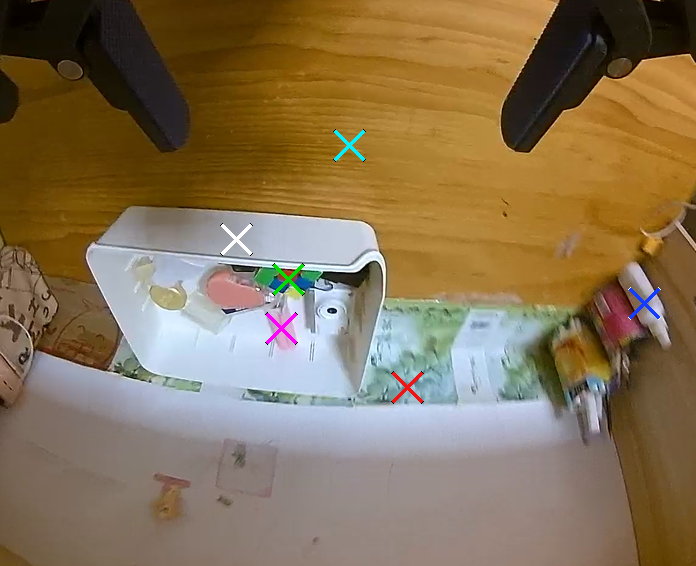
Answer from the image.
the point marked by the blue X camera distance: 39 cm
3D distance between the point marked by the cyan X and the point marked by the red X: 34 cm
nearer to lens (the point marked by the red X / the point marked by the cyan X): the point marked by the cyan X
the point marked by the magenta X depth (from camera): 51 cm
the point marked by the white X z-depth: 34 cm
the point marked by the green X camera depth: 38 cm
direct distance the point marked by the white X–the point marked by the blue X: 52 cm
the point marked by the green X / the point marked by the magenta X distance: 15 cm
